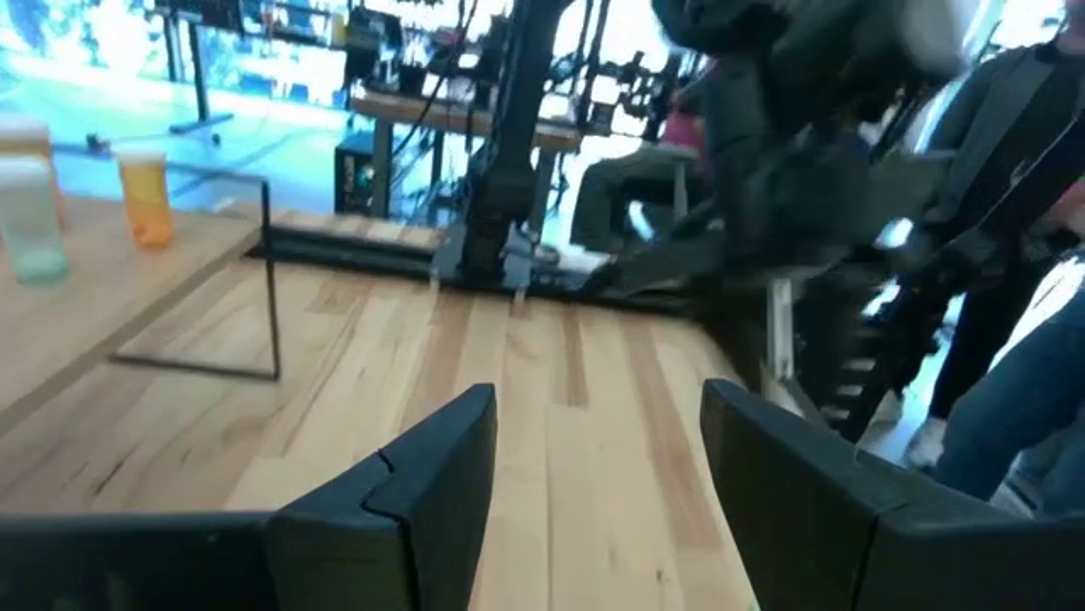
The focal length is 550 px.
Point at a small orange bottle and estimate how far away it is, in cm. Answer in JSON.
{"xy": [141, 162], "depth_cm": 32.7}
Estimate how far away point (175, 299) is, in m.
0.320
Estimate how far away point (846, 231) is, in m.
0.275
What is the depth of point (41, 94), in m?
3.791
